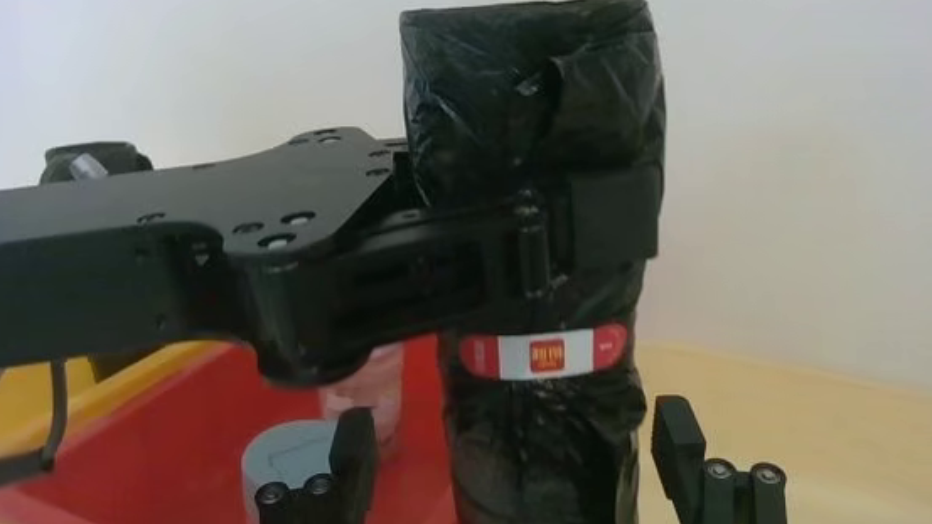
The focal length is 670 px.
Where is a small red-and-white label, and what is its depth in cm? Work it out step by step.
Position in the image: (573, 352)
Opposite edges: (462, 361), (624, 347)
Size in pixels = sqrt((624 - 462)^2 + (361 - 347)^2) = 163 px
True size: about 3.9 cm
Distance from the camera = focal length * true size / size in pixels = 670 * 3.9 / 163 = 16.0 cm
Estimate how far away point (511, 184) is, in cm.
13.9
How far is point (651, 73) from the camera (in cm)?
13.8
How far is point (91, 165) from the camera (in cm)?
36.4
